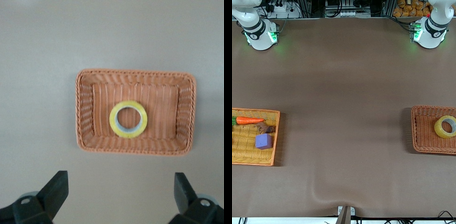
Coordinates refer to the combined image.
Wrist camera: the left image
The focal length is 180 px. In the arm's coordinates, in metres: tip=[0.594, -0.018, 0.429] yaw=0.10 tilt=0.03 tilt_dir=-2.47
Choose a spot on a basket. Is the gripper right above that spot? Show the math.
Basket: at (134, 73)
Where the gripper would land: (133, 119)
Gap right in the picture ≈ 0.006 m
Gap up in the picture ≈ 0.140 m
Picture right, in the arm's axes = (cos(yaw), sin(yaw)) = (cos(0.10), sin(0.10)) = (0.995, 0.100)
Picture up, in the arm's axes = (-sin(yaw), cos(yaw)) = (-0.100, 0.995)
Move = gap right · picture right + gap up · picture up = 0.006 · (0.995, 0.100) + 0.140 · (-0.100, 0.995) = (-0.008, 0.140) m
New position = tip + move = (0.594, -0.018) + (-0.008, 0.140) = (0.586, 0.122) m
Distance to move = √((-0.008)² + 0.140²) = 0.140 m
Lined up (within 0.02 m)? 0.140 ≥ 0.02, so no
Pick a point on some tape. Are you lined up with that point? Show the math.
Tape: at (115, 122)
Where the gripper would land: (133, 119)
Gap right in the picture ≈ -0.055 m
Gap up in the picture ≈ -0.001 m
Picture right, in the arm's axes = (cos(yaw), sin(yaw)) = (cos(0.10), sin(0.10)) = (0.995, 0.100)
Picture up, in the arm's axes = (-sin(yaw), cos(yaw)) = (-0.100, 0.995)
Move = gap right · picture right + gap up · picture up = -0.055 · (0.995, 0.100) + (-0.001) · (-0.100, 0.995) = (-0.055, -0.006) m
New position = tip + move = (0.594, -0.018) + (-0.055, -0.006) = (0.539, -0.024) m
Distance to move = √((-0.055)² + (-0.006)²) = 0.055 m
Lined up (within 0.02 m)? 0.055 ≥ 0.02, so no
